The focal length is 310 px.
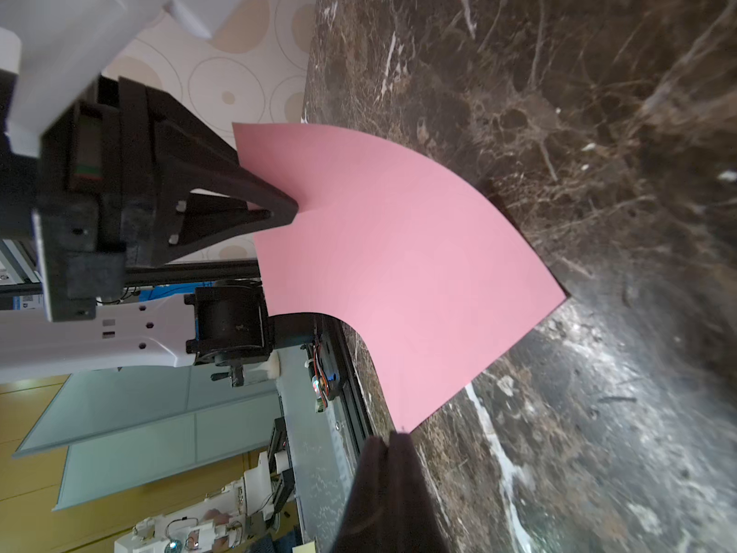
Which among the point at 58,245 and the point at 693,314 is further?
the point at 58,245

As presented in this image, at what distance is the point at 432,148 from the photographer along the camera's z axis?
18.9 centimetres

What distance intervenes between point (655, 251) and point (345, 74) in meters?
0.30

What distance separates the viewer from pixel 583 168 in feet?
0.36

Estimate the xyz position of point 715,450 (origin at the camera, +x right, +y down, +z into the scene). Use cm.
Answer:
(9.9, 4.7, 8.3)

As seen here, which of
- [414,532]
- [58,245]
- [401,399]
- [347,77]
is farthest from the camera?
[347,77]

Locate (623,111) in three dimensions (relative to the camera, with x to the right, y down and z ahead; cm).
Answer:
(8.5, -5.1, 9.8)

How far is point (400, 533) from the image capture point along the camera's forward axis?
6.1 cm

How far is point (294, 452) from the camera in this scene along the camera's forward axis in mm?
675

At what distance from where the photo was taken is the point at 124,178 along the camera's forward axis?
105mm

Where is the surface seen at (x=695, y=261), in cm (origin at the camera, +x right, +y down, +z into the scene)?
(9.5, -0.4, 8.4)

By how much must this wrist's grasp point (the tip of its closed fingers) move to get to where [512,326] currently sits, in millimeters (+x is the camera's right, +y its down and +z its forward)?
(62, -28, 48)

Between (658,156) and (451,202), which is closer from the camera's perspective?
(658,156)

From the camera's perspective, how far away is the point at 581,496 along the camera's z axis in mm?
118

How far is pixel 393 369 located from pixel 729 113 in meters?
0.21

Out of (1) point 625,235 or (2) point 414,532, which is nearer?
(2) point 414,532

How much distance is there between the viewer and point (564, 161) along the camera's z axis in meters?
0.12

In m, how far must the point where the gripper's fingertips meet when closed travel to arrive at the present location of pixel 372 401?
0.21

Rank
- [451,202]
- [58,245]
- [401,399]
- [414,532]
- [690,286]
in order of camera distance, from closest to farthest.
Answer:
[414,532]
[690,286]
[58,245]
[451,202]
[401,399]

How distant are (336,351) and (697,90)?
334 millimetres

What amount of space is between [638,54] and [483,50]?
73mm

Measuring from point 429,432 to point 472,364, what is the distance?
0.07 metres

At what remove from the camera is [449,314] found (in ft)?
0.59

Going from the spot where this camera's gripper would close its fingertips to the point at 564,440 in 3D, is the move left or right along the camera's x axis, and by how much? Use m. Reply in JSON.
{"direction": "right", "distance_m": 0.075}

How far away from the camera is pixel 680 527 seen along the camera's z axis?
91 mm

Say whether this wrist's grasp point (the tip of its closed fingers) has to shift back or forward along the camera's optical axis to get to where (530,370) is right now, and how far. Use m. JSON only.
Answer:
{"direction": "forward", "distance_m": 0.041}

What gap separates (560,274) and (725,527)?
8.1 centimetres
